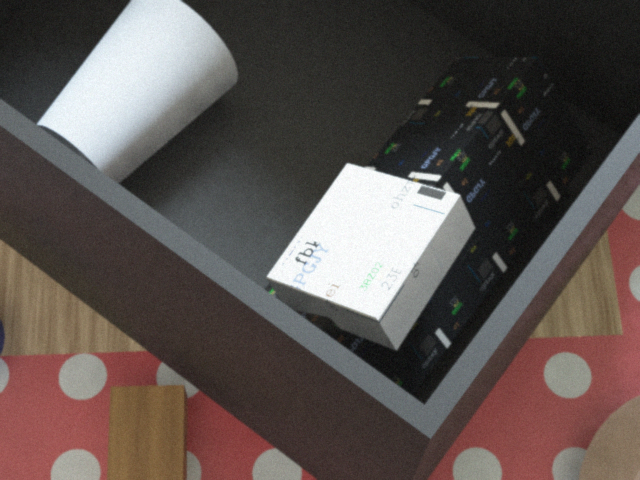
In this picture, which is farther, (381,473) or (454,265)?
(454,265)

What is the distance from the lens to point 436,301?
62.9cm

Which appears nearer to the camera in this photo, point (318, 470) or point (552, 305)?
point (318, 470)

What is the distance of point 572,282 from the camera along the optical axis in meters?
0.71

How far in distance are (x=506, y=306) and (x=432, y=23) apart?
0.35m

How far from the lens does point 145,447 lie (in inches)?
25.17

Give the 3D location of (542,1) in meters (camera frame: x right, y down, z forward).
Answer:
(0.131, -0.140, 0.690)

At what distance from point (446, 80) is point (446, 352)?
16.0 centimetres

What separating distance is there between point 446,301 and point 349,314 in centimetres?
8.5

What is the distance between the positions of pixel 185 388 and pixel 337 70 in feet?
0.75

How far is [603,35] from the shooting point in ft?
2.22

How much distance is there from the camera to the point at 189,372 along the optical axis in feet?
2.14

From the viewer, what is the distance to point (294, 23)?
0.77 meters

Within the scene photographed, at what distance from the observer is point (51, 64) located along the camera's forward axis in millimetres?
756

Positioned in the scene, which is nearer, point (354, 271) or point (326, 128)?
point (354, 271)

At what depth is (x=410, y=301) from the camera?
0.57 metres

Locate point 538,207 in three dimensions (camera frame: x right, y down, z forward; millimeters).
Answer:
(124, -18, 666)
